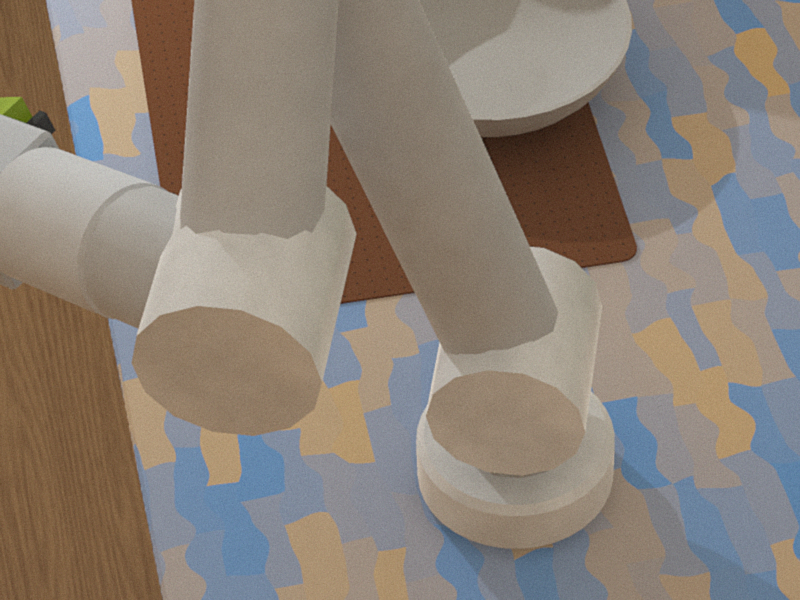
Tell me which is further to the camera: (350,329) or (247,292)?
(350,329)

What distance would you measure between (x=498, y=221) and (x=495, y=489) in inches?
6.61

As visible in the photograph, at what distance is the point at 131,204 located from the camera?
106.7 cm

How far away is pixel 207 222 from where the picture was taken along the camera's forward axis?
1.02 metres

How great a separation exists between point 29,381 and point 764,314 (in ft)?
4.18

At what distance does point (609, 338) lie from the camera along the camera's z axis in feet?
4.57

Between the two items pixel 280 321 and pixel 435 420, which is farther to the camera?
pixel 435 420

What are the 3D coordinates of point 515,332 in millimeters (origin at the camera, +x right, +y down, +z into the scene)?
(56, 16, 1209)

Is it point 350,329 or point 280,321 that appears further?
point 350,329

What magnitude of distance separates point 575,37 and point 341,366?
291mm

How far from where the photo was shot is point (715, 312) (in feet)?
4.60

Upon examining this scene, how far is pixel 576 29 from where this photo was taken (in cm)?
154.4

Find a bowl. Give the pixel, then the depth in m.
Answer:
(529, 56), 1.549 m

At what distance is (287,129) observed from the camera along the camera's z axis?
3.352 ft

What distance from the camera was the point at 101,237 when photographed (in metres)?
1.06

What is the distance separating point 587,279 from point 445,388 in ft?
0.34

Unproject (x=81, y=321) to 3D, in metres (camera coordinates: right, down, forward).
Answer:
(-0.330, 0.022, 2.588)

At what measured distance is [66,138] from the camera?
9.122 ft
